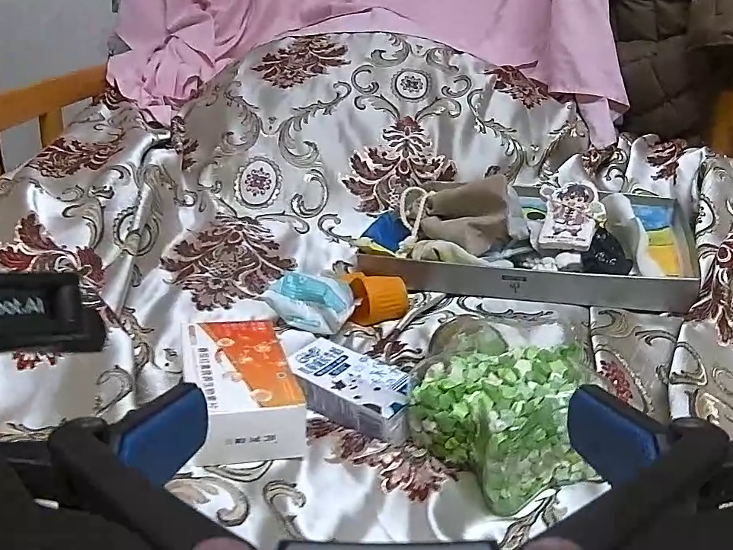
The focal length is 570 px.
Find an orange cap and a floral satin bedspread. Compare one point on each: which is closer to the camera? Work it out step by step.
Orange cap: at (382, 298), depth ≈ 50.9 cm
Floral satin bedspread: at (260, 180), depth ≈ 75.0 cm
Depths: 50.9 < 75.0
Closer to the camera: orange cap
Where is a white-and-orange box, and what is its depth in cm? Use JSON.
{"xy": [245, 382], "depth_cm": 36.5}
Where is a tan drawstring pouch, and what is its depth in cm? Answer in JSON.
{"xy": [470, 211], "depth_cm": 59.7}
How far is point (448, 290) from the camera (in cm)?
56.4
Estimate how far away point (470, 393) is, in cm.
36.6
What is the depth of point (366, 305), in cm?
50.7
